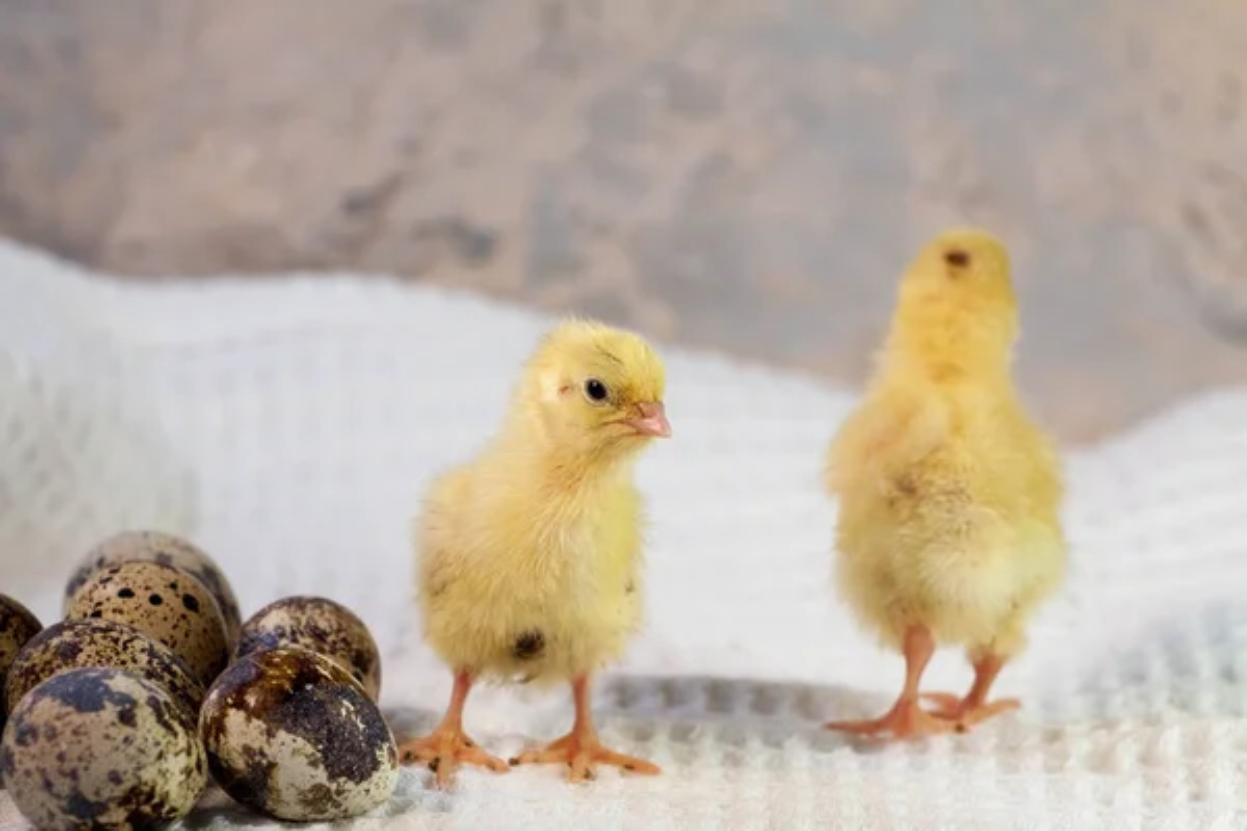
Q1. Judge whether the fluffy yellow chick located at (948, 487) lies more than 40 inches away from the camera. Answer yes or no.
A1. no

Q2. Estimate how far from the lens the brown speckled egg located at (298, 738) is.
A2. It's 35.1 centimetres away.

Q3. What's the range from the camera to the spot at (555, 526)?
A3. That's 38.3 centimetres.

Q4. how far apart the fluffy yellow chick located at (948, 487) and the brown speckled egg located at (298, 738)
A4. Roughly 11.5 centimetres in a straight line.

